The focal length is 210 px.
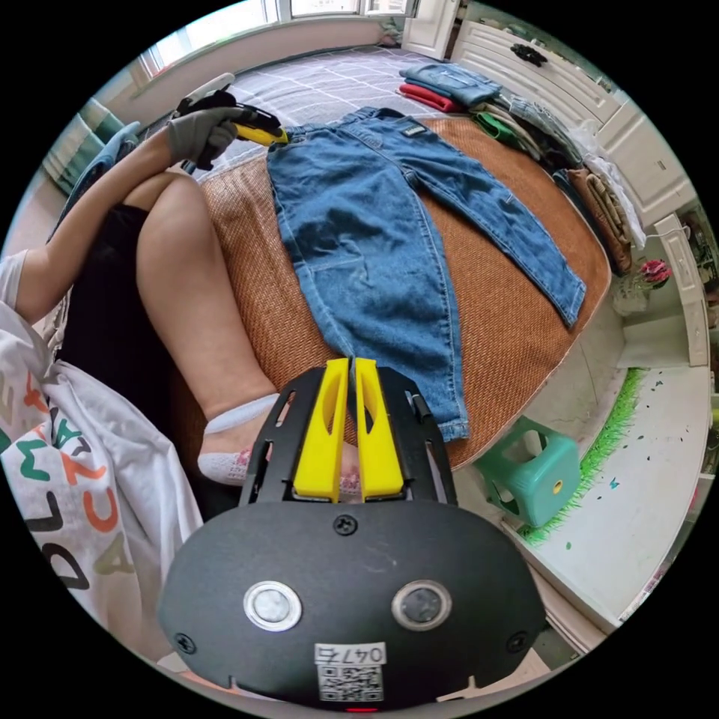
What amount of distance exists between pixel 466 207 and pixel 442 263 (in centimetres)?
16.7

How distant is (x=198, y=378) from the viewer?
0.20 meters

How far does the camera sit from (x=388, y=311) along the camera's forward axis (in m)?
0.25

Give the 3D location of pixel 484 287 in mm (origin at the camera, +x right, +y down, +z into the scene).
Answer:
(189, -125, 283)

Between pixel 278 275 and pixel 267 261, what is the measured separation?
3.2 centimetres

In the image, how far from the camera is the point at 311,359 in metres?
0.25

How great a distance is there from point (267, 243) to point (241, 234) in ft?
0.18

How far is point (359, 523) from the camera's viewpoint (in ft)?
0.15

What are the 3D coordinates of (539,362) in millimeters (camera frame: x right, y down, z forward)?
(302, -9, 286)

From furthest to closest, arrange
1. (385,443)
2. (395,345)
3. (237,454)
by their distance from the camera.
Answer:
(395,345) → (237,454) → (385,443)

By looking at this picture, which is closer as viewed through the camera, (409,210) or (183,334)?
(183,334)

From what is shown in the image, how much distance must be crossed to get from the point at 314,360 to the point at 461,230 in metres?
0.32

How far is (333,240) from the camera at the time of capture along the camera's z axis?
265 millimetres

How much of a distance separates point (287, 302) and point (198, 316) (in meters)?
0.11

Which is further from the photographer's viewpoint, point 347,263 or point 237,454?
point 347,263

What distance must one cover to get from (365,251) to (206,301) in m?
0.22

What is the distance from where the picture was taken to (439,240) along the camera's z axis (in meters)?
0.26

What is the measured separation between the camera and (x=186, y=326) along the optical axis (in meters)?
0.19

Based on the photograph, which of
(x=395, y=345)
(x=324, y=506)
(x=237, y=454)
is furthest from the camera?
(x=395, y=345)

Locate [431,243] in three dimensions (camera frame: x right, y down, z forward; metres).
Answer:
(0.098, -0.178, 0.263)

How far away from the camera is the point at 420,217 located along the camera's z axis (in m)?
0.27

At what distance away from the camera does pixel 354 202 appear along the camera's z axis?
26.9 centimetres

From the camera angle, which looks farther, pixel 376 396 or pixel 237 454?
pixel 237 454
